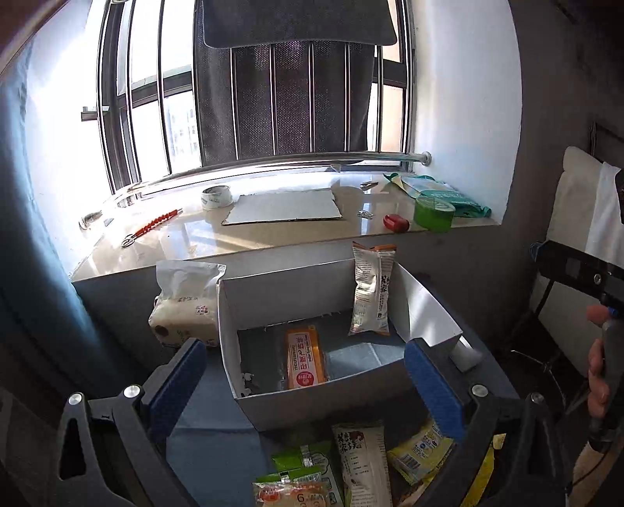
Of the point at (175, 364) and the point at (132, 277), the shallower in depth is the point at (175, 364).
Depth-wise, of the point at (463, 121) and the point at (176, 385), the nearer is the point at (176, 385).
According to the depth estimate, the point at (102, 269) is 40 cm from the camera.
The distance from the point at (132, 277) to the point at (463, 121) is 105 cm.
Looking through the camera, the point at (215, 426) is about 27 cm away.
